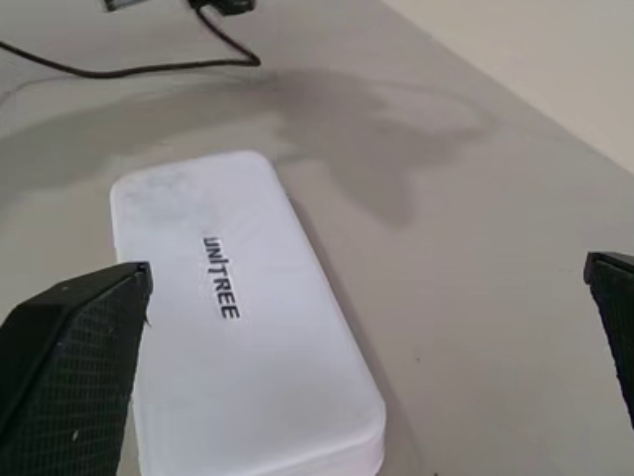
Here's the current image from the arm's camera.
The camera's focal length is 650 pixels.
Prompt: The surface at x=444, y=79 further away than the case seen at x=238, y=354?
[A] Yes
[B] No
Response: [A] Yes

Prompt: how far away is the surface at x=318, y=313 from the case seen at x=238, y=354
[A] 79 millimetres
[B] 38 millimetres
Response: [B] 38 millimetres

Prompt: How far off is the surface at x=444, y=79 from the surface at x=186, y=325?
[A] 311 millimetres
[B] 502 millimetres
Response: [A] 311 millimetres

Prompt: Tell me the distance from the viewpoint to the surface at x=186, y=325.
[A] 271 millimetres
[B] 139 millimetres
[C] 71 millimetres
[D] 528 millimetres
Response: [A] 271 millimetres

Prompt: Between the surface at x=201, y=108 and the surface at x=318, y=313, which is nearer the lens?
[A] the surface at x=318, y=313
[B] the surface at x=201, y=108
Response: [A] the surface at x=318, y=313

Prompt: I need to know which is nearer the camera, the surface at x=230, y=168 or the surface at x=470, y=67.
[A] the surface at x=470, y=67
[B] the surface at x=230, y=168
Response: [B] the surface at x=230, y=168

